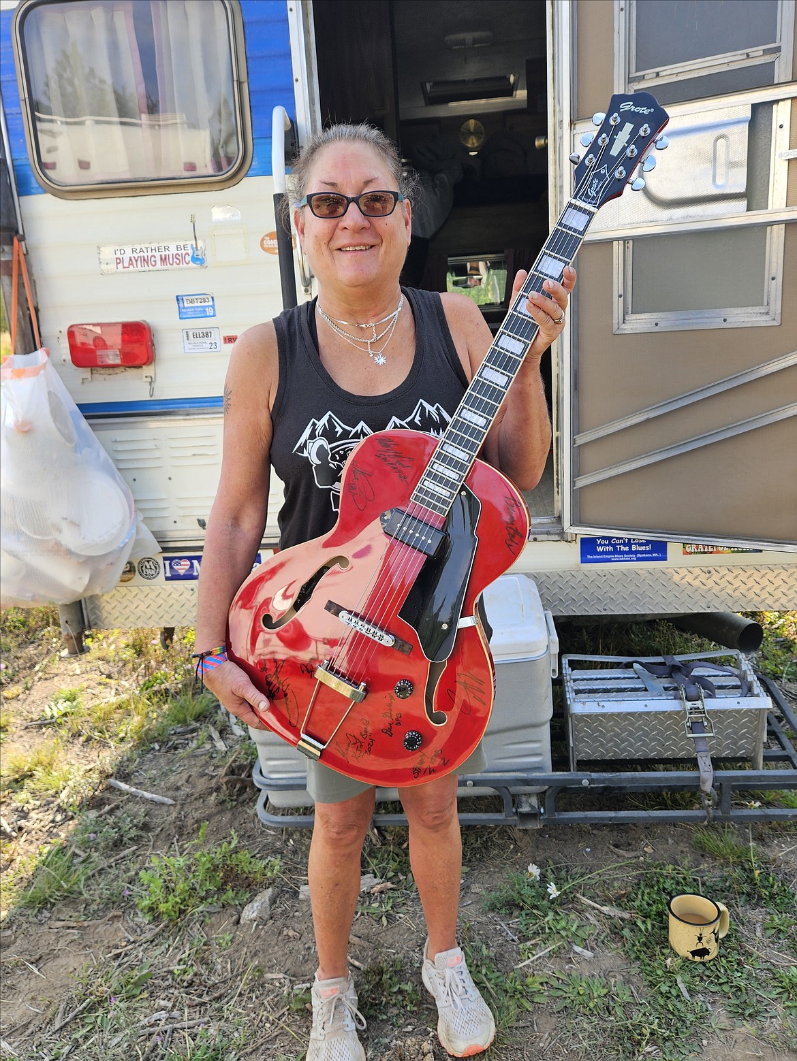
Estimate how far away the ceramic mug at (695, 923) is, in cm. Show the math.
Endpoints: (698, 894), (698, 961)
True size: about 18.6 cm
Apparent size = 961 - 894 = 67 px
Focal length: about 780 px
Depth = focal length * true size / apparent size = 780 * 18.6 / 67 = 216.5 cm
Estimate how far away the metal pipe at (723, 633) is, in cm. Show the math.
Endpoints: (674, 618), (757, 649)
True size: about 35.5 cm
Apparent size = sqrt((757 - 674)^2 + (649 - 618)^2) = 89 px
Depth = focal length * true size / apparent size = 780 * 35.5 / 89 = 311.1 cm
